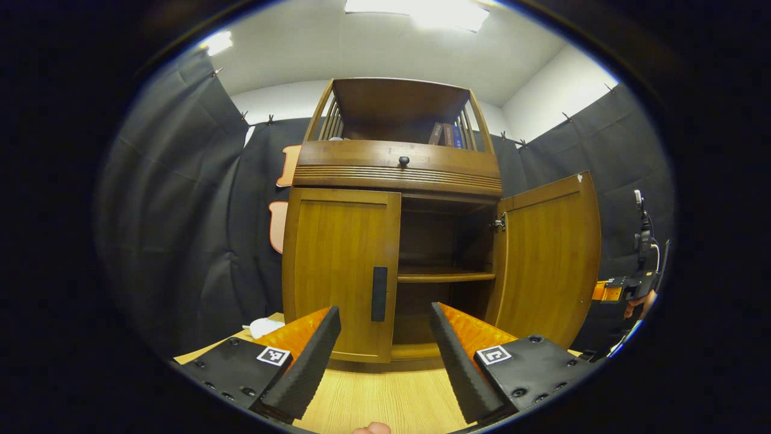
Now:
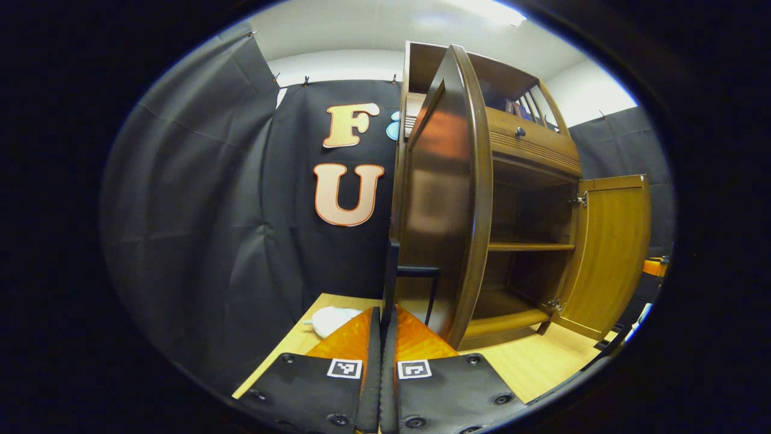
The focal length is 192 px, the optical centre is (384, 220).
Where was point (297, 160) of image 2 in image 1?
[258, 197]
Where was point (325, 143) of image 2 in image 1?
[278, 183]
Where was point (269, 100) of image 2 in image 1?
[238, 140]
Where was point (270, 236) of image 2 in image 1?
[234, 262]
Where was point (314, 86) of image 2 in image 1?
[276, 125]
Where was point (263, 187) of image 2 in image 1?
[230, 220]
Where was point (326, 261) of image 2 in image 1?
[280, 286]
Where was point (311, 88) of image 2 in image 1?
[274, 127]
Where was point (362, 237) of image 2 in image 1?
hidden
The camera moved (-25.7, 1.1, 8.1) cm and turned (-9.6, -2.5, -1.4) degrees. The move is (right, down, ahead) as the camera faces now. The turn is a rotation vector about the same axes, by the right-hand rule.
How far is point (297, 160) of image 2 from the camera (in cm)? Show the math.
In image 1: (258, 197)
Lens distortion: too large to triangulate
Depth by eye ≈ 86.7 cm
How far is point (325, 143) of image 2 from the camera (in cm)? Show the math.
In image 1: (278, 183)
Lens distortion: too large to triangulate
Depth by eye ≈ 83.3 cm
